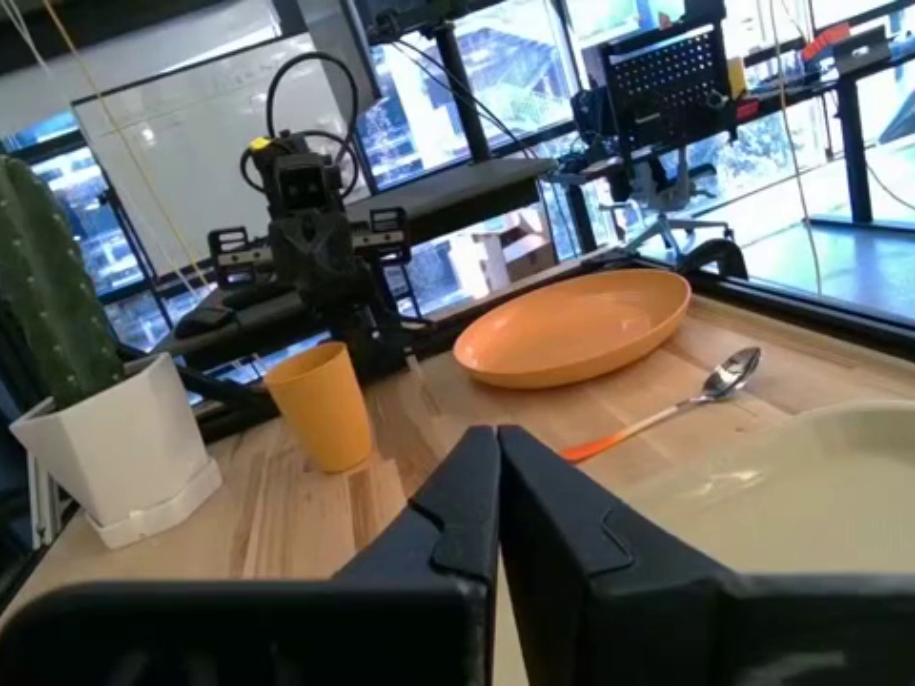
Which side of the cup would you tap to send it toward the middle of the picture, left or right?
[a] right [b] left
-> b
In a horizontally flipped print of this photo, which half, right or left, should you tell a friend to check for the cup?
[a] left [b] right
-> b
